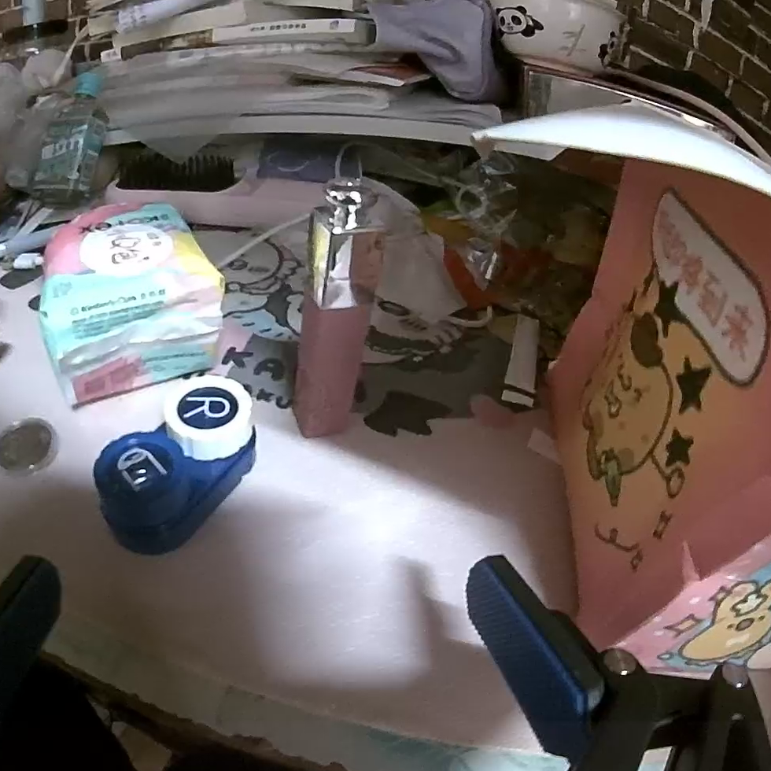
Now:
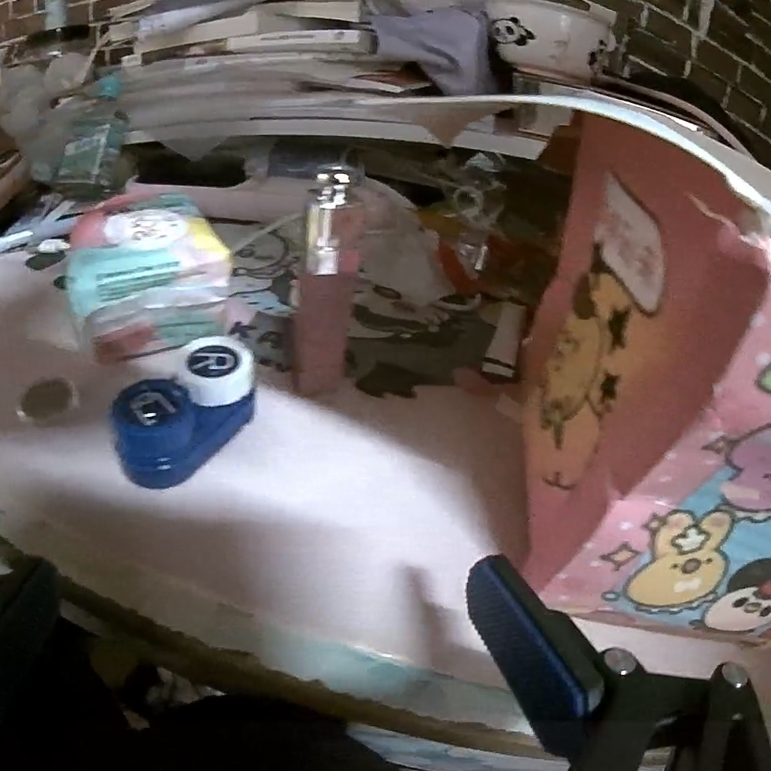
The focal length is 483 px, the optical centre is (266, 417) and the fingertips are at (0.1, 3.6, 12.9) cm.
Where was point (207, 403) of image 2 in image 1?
[203, 457]
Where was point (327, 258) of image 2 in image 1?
[340, 291]
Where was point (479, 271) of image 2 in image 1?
[488, 280]
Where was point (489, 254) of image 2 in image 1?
[499, 262]
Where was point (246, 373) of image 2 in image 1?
[245, 420]
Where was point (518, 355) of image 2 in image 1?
[539, 381]
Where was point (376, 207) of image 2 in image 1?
[378, 212]
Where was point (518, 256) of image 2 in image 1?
[530, 264]
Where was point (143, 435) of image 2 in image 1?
[133, 499]
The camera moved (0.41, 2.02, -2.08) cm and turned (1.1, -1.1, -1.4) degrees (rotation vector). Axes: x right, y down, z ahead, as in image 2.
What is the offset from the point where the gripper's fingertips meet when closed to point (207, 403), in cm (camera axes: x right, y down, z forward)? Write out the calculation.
Match in image 1: (203, 457)
Lens distortion: small
Without the rotation = (203, 457) rotated by (-1.1, 1.1, 1.4) degrees = (211, 465)
Shift in y = 465 - 403 = 62 px
Pixels from centre = 465 - 417 = 48 px
Depth = (focal length * move down - pixels from centre * move ahead) / shift = (483 * 2.02 - 48 * (-2.08)) / 62 = (975.66 - (-99.84)) / 62 = 1075.5 / 62 = 17.3 cm
Right of the camera = (x - centre x) * depth / focal length = (207 - 266) * 17.3 / 483 = -2.1 cm
Down from the camera = (y - centre y) * depth / focal length = (403 - 417) * 17.3 / 483 = -0.5 cm
From the fingertips = (right, down, depth) - fingertips = (-2.1, -0.5, 17.3) - (0.1, 3.6, 12.9) = (-2.2, -4.1, 4.4) cm
Is that point where the fingertips would close? no
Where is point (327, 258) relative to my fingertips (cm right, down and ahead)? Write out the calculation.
Match in image 1: (340, 291)
Lens distortion: too large to triangulate
Estimated depth ≈ 16.0 cm
Right of the camera ≈ 2.1 cm
Down from the camera ≈ -5.5 cm
From the fingertips = (right, down, depth) - fingertips = (2.1, -5.5, 16.0) - (0.1, 3.6, 12.9) = (2.0, -9.1, 3.1) cm
Is that point where the fingertips would close? no
